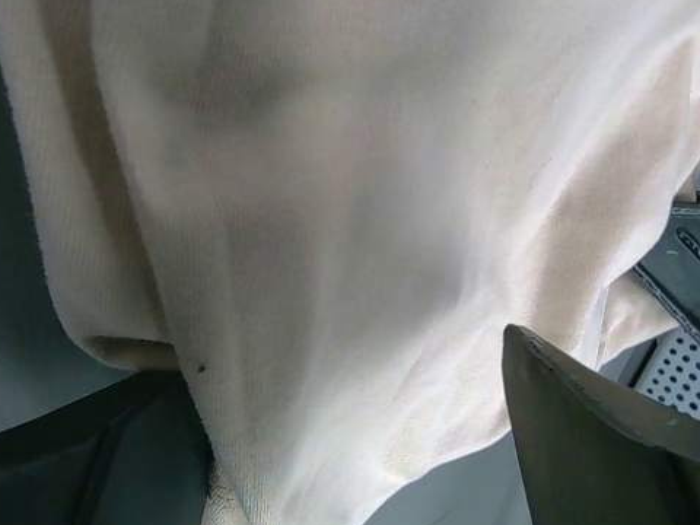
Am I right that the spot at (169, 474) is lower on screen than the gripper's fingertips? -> yes
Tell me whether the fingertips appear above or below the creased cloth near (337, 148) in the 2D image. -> below
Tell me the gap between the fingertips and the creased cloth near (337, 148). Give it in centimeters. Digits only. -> 6.0
